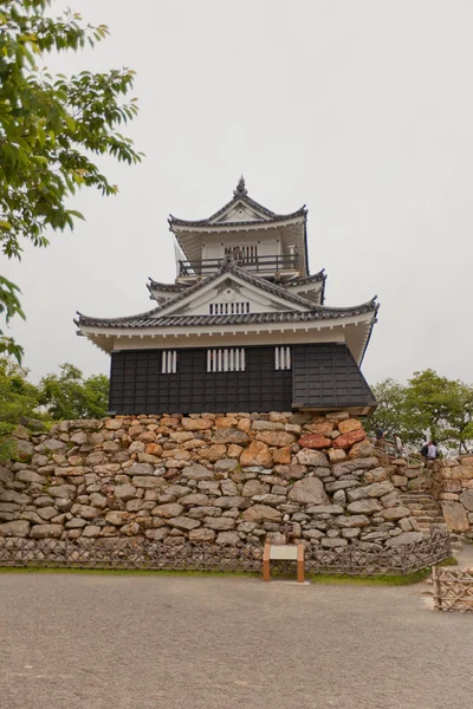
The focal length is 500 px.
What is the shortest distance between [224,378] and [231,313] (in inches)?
110

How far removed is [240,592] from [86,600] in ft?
10.4

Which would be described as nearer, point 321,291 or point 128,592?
point 128,592

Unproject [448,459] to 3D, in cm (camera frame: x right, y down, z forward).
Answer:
(852, 420, 2017)

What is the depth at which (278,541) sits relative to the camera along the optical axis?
45.6 feet

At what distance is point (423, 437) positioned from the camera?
35094 mm

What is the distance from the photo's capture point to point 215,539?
561 inches

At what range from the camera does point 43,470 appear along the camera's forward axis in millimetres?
15852

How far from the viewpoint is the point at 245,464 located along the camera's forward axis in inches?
604

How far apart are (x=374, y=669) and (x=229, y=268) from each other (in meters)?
14.5

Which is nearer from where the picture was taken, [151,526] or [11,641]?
[11,641]

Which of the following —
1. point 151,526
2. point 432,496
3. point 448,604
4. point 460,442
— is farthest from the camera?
point 460,442

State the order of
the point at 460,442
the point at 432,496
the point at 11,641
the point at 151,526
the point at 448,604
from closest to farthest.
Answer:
1. the point at 11,641
2. the point at 448,604
3. the point at 151,526
4. the point at 432,496
5. the point at 460,442

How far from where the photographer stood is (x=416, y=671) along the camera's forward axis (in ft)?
19.6

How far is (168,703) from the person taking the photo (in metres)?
4.90

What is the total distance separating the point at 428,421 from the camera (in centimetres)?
3319

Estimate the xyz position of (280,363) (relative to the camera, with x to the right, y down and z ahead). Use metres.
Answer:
(1.45, 0.29, 16.41)

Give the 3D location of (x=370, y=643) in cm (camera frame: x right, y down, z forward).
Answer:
(189, 408, 709)

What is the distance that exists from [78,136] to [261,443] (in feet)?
38.0

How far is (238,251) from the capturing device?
79.2ft

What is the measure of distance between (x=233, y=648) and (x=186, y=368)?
1073 centimetres

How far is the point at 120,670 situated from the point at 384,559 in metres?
8.87
